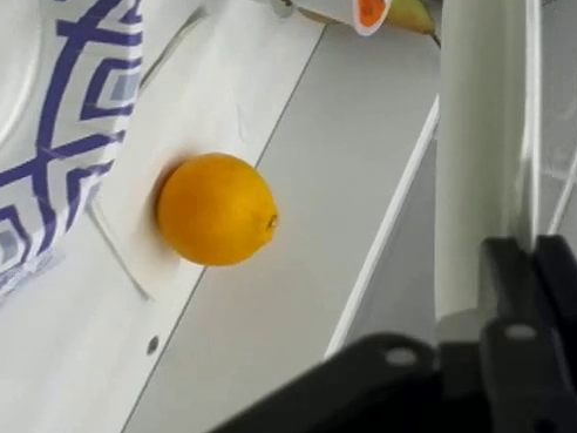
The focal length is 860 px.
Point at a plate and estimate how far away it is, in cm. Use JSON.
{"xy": [488, 61], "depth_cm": 16.4}
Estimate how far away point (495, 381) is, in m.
0.109
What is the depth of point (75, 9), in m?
0.369
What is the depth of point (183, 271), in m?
0.552
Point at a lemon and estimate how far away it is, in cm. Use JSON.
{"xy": [217, 208], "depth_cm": 47.9}
